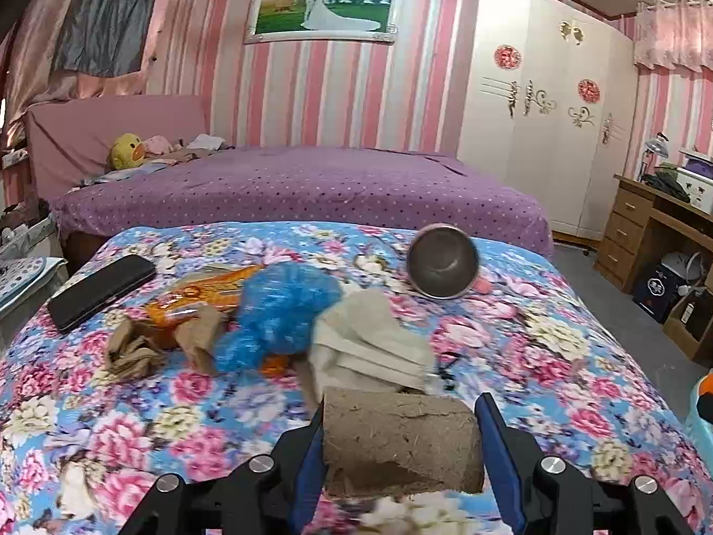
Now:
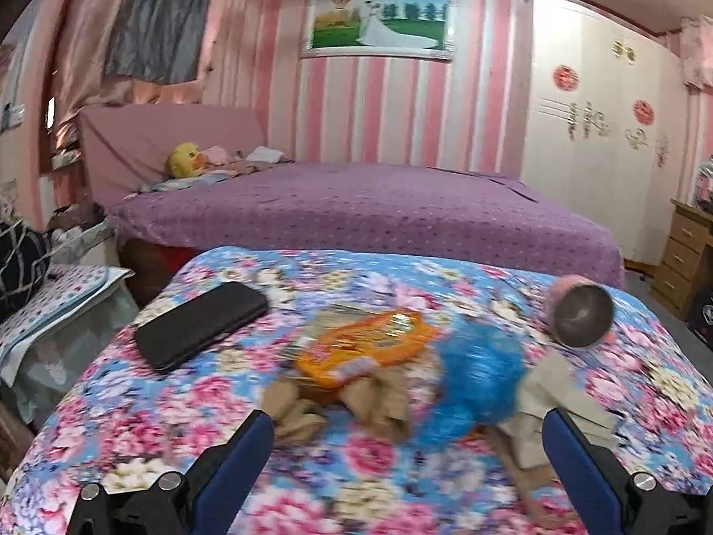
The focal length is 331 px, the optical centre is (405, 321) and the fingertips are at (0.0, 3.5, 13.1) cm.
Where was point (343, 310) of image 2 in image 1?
[211, 270]
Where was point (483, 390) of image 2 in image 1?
[267, 316]
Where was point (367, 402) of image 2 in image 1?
[188, 337]
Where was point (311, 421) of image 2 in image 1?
[142, 353]
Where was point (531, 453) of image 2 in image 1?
[324, 387]
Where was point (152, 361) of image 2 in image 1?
[58, 323]
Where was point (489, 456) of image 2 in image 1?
[295, 392]
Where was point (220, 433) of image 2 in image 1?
[92, 373]
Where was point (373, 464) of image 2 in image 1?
[190, 394]
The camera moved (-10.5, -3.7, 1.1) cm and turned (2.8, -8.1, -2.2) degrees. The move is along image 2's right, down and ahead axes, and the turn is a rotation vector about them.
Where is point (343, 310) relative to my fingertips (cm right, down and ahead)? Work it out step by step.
Same point in image 1: (211, 270)
Lens distortion: too large to triangulate
Depth by eye ≈ 34.1 cm
Right of the camera = (x − centre x) × depth ÷ focal length = (343 − 405) × 34.1 ÷ 331 = -6.4 cm
Down from the camera = (y − centre y) × depth ÷ focal length = (310 − 321) × 34.1 ÷ 331 = -1.1 cm
Offset = (right, down, depth) − fingertips = (-6.4, -1.1, 34.1) − (0.0, 3.5, 13.1) = (-6.4, -4.6, 21.0) cm
Between the fingers? no
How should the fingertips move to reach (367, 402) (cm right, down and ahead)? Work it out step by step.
Same point in image 1: (188, 337)
Lens distortion: too large to triangulate
Depth by eye ≈ 22.3 cm
Right of the camera ≈ -2.7 cm
Down from the camera ≈ 5.6 cm
Offset = (right, down, depth) − fingertips = (-2.7, 5.6, 22.3) − (0.0, 3.5, 13.1) = (-2.7, 2.1, 9.2) cm
Between the fingers? no
